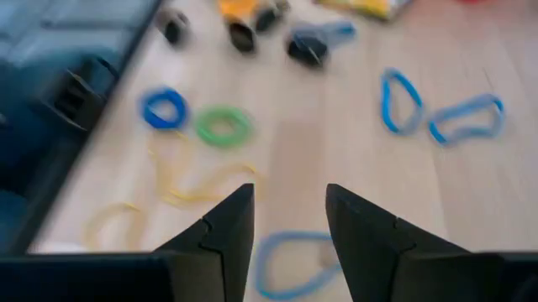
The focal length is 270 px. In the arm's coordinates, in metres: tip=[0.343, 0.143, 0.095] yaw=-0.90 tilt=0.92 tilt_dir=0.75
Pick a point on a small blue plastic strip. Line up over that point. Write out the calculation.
Small blue plastic strip: pixel (482, 101)
Going straight down, the gripper lands at: (298, 252)
Offset right in the image ~ 0.182 m
Offset up in the image ~ 0.133 m
Image right, in the arm's axes = (cos(yaw), sin(yaw)) = (cos(-0.90), sin(-0.90)) = (0.622, -0.783)
Image up, in the arm's axes = (-sin(yaw), cos(yaw)) = (0.783, 0.622)
Move = offset right * image right + offset up * image up = 0.182 * (0.622, -0.783) + 0.133 * (0.783, 0.622) = (0.217, -0.060) m
Target = tip + move = (0.343, 0.143) + (0.217, -0.060) = (0.560, 0.083) m
Length of the move = sqrt(0.217**2 + (-0.060)**2) = 0.225 m
Lined up already (within 0.02 m)? 0.225 >= 0.02, so no
